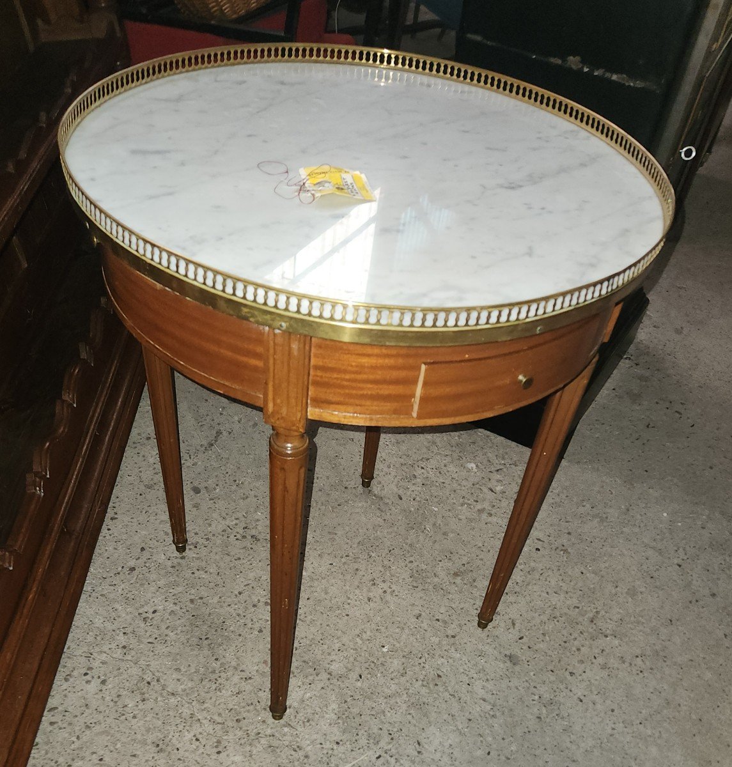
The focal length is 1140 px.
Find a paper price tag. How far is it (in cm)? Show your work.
Position in the image: (336, 183)
Endpoints: (300, 175), (373, 192)
Apparent size = sqrt((373 - 300)^2 + (192 - 175)^2) = 75 px
Actual size: about 7.9 cm
Distance from the camera = focal length * actual size / apparent size = 1140 * 7.9 / 75 = 120.1 cm
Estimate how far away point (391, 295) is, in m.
1.06
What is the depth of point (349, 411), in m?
1.13
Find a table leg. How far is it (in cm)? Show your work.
Position in the image: (286, 499)
Endpoints: (279, 717), (288, 333)
Apparent size = sqrt((288 - 279)^2 + (717 - 333)^2) = 384 px
Actual size: about 39.5 cm
Distance from the camera = focal length * actual size / apparent size = 1140 * 39.5 / 384 = 117.3 cm
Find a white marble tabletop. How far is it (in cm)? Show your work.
Position in the image: (420, 172)
Endpoints: (65, 149), (659, 223)
Apparent size = sqrt((659 - 65)^2 + (223 - 149)^2) = 599 px
Actual size: about 63.9 cm
Distance from the camera = focal length * actual size / apparent size = 1140 * 63.9 / 599 = 121.6 cm
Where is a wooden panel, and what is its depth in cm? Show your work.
Position in the image: (444, 377)
Endpoints: (311, 394), (594, 352)
Apparent size = sqrt((594 - 311)^2 + (394 - 352)^2) = 286 px
Actual size: about 28.1 cm
Distance from the camera = focal length * actual size / apparent size = 1140 * 28.1 / 286 = 112.0 cm
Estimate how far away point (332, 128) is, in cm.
133.9
